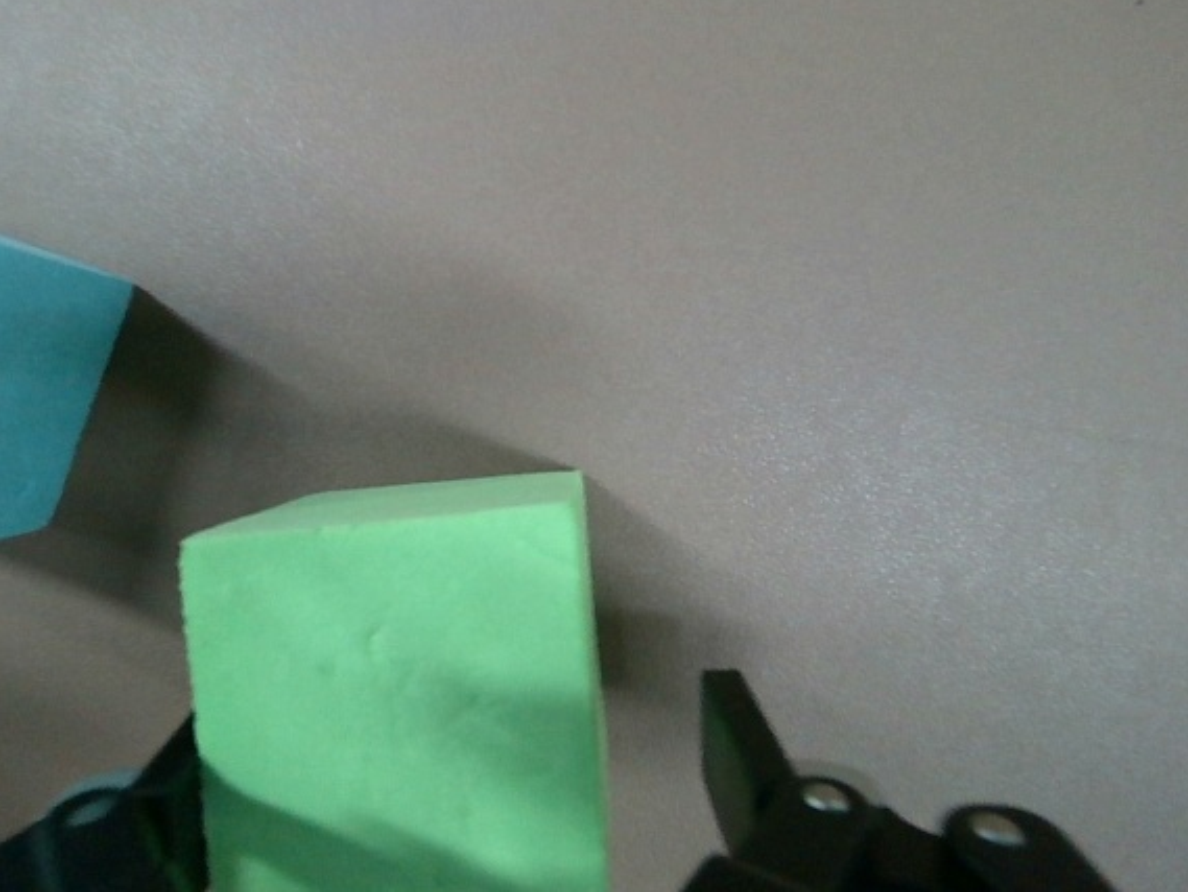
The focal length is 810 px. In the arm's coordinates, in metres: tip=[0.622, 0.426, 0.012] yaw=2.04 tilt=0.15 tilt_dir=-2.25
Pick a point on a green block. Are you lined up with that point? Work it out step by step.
Green block: pixel (397, 692)
Spot straight below the gripper: (484, 688)
Error right in the picture ≈ -0.006 m
Error up in the picture ≈ 0.017 m
Picture right, in the arm's axes = (cos(yaw), sin(yaw)) = (cos(2.04), sin(2.04)) = (-0.452, 0.892)
Picture up, in the arm's axes = (-sin(yaw), cos(yaw)) = (-0.892, -0.452)
Move = error right · picture right + error up · picture up = -0.006 · (-0.452, 0.892) + 0.017 · (-0.892, -0.452) = (-0.012, -0.013) m
New position = tip + move = (0.622, 0.426) + (-0.012, -0.013) = (0.610, 0.413) m
Length of the move = √((-0.012)² + (-0.013)²) = 0.018 m
Lined up (within 0.02 m)? 0.018 < 0.02, so yes
